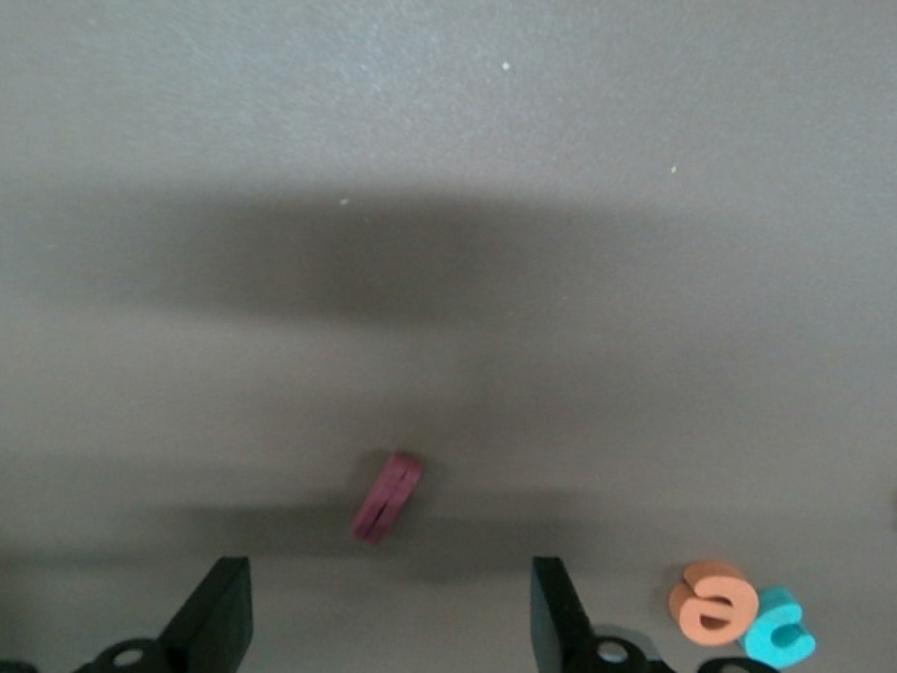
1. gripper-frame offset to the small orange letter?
0.098 meters to the right / 0.021 meters down / 0.028 meters forward.
